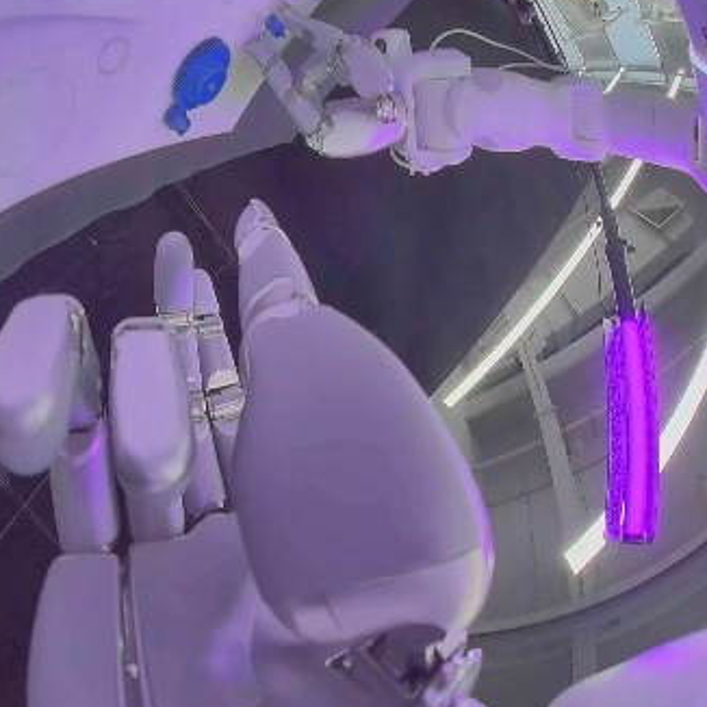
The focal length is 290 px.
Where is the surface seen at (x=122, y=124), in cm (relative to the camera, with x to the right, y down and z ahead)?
(-18.0, -15.3, 16.0)

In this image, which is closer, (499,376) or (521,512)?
(521,512)

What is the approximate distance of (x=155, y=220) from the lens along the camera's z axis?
0.586m

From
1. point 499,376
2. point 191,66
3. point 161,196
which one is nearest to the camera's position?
point 191,66

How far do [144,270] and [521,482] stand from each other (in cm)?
295.0

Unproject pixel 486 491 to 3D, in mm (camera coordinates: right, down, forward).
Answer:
(1293, 1023, 2608)

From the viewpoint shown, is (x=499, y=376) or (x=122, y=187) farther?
(x=499, y=376)

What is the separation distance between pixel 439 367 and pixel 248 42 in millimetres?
1175

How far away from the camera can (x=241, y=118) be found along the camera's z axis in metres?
0.348

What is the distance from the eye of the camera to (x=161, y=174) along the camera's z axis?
274 millimetres

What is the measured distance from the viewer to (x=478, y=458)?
9.422 feet

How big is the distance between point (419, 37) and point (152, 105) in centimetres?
68.4

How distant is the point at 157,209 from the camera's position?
59.3cm

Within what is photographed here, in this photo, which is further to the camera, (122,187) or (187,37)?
(122,187)

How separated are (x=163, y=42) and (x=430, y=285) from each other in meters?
0.981

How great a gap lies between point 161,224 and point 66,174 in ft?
1.819

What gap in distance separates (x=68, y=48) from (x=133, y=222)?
1.947 feet

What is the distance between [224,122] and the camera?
0.316 meters

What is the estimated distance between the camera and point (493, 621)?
1.785 m

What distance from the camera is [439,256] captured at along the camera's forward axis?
38.73 inches

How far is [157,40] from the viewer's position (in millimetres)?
126

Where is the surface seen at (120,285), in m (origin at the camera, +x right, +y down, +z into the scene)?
(-0.500, -0.118, 0.495)

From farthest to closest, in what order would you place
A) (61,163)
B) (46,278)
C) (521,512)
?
1. (521,512)
2. (46,278)
3. (61,163)
